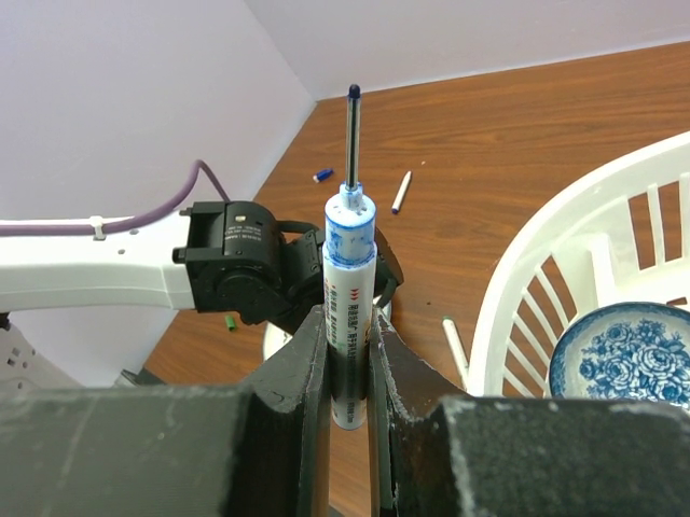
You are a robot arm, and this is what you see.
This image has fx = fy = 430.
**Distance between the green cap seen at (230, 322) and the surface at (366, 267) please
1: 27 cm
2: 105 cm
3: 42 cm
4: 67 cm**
4

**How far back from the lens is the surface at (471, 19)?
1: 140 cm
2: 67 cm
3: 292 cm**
2

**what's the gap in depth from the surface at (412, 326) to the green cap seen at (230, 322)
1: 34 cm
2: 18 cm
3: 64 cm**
2

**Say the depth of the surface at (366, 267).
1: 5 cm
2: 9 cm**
2

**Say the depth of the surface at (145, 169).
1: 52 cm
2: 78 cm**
2

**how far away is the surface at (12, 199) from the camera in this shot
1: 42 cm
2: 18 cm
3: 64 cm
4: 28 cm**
3

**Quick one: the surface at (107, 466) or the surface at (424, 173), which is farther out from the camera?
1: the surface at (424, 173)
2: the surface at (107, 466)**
1

